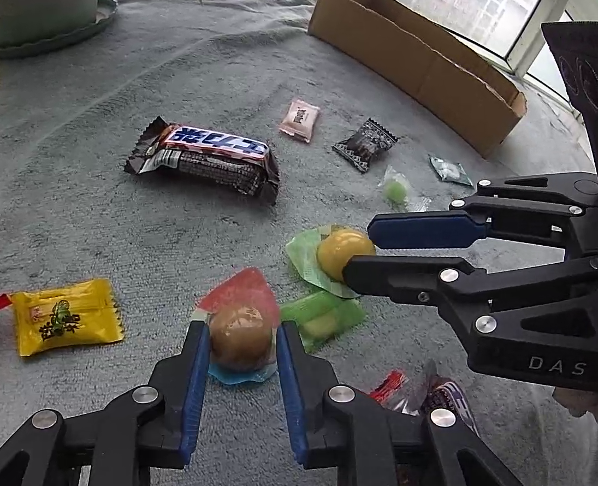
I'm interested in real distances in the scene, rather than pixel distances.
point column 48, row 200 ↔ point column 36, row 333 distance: 7.3 cm.
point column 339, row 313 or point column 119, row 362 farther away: Point column 339, row 313.
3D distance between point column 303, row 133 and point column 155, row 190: 10.6 cm.
